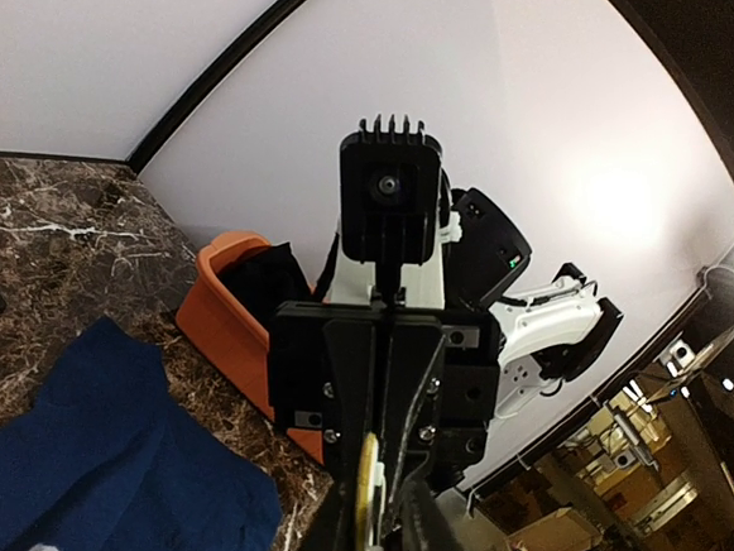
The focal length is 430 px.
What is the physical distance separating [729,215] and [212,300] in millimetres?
1024

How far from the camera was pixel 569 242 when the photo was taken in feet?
2.51

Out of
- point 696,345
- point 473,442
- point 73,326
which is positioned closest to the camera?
point 473,442

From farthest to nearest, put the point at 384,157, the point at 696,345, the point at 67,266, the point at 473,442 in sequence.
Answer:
the point at 696,345 → the point at 67,266 → the point at 473,442 → the point at 384,157

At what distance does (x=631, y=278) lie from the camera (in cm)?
76.7

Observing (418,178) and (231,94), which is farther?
(231,94)

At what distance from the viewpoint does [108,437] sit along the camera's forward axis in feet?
0.98

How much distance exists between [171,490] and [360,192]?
324mm

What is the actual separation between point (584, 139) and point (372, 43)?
442 millimetres

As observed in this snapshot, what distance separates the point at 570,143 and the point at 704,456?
5.71 m

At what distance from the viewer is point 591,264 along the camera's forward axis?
769 millimetres

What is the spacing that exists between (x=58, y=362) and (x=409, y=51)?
736mm

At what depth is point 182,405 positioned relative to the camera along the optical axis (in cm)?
43.9

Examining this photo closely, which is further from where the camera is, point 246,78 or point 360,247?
point 246,78

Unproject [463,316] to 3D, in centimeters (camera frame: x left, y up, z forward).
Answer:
(-4.2, -1.8, 18.6)

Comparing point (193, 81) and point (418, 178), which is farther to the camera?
point (193, 81)

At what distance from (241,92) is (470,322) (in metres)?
0.75

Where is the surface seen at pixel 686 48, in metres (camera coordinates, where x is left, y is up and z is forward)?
(-1.680, 1.182, 1.623)

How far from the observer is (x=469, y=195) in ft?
0.83

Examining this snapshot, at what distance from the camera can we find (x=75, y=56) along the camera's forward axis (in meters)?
0.44

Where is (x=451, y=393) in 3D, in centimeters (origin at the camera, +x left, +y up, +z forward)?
(-3.6, -5.1, 17.9)

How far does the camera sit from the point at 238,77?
763mm

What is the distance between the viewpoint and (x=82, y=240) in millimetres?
475
